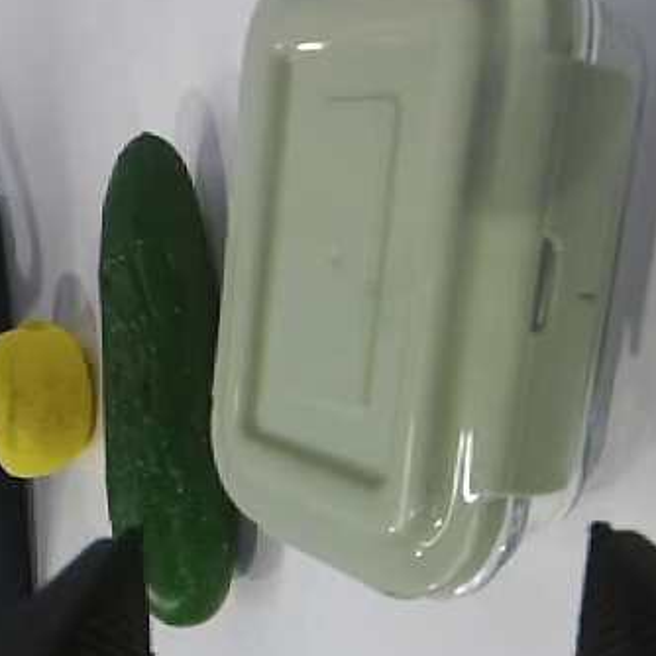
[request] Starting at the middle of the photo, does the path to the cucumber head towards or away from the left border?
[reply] towards
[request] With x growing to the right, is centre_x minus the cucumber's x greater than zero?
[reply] yes
